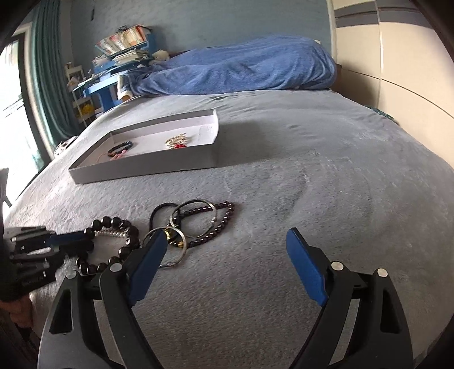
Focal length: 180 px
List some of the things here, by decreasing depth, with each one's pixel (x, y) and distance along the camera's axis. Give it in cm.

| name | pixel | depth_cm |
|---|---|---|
| blue desk | [102, 88] | 120.8 |
| blue blanket | [275, 62] | 78.6 |
| black cord bracelet | [118, 149] | 35.8 |
| gray box | [149, 154] | 22.8 |
| black cord bracelet | [178, 220] | 17.6 |
| black bead bracelet | [115, 226] | 16.7 |

